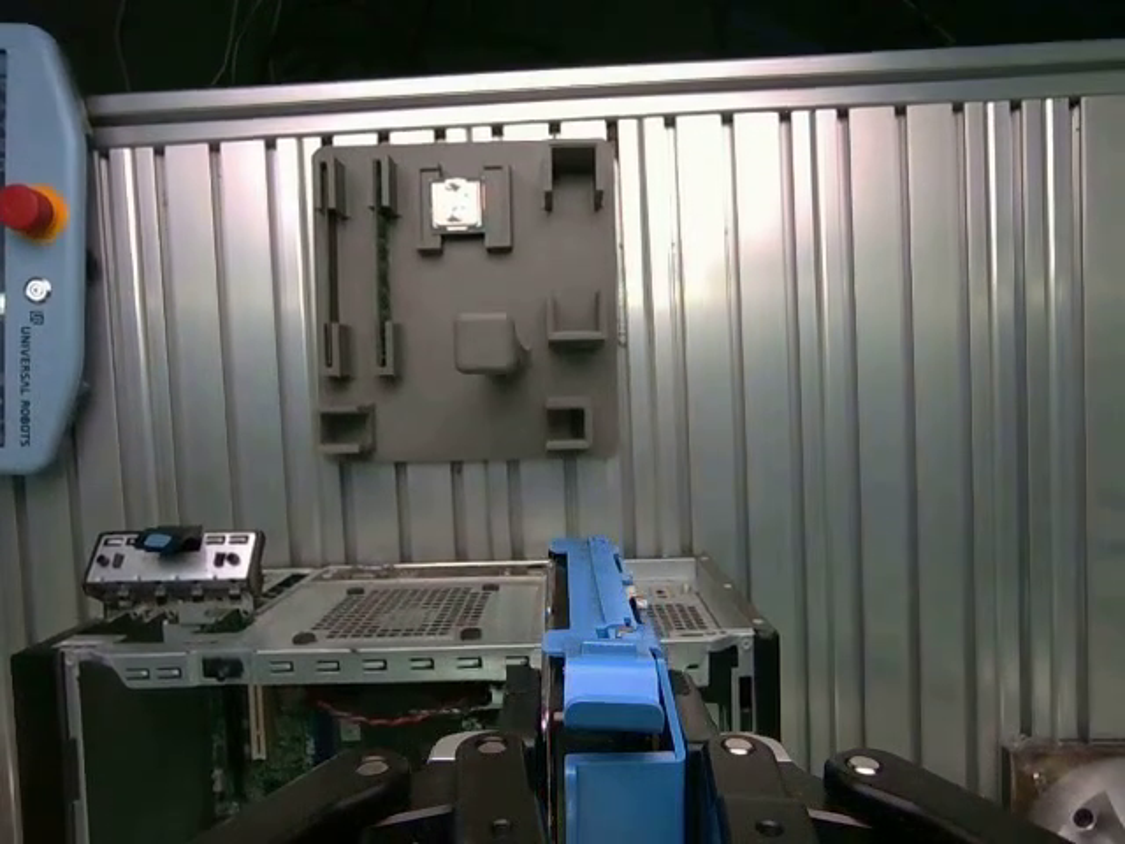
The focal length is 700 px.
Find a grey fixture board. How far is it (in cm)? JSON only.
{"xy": [466, 255], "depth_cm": 47.7}
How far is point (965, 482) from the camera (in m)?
0.487
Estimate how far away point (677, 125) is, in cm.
48.0
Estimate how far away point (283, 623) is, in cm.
36.4
